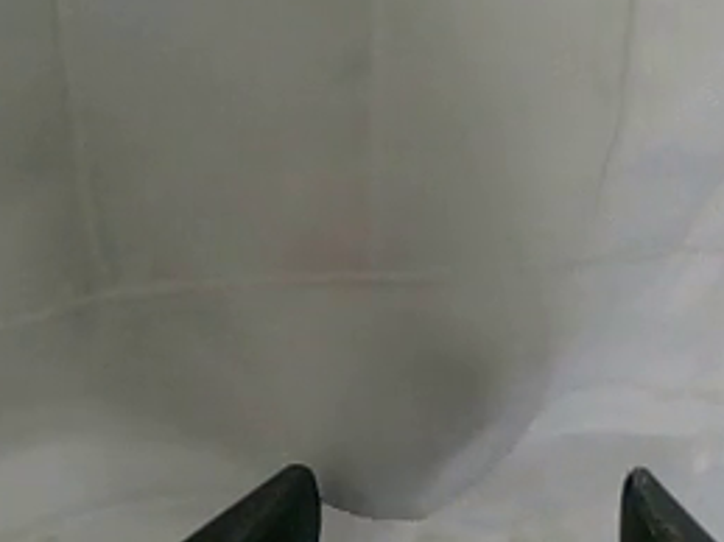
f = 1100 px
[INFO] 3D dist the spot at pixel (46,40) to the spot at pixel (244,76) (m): 0.027
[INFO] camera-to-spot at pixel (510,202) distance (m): 0.190
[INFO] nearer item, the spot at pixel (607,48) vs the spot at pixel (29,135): spot at pixel (29,135)
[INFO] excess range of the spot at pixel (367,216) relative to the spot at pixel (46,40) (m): 0.034
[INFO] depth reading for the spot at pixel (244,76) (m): 0.158
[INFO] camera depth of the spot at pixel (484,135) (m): 0.180
